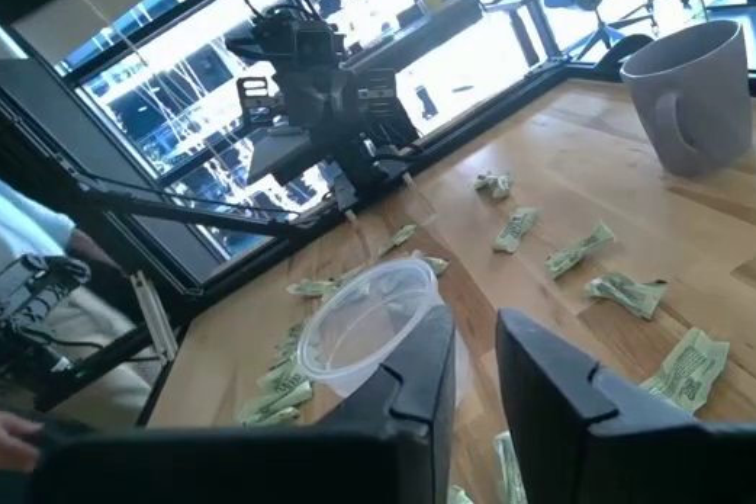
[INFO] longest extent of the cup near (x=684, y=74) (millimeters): 119
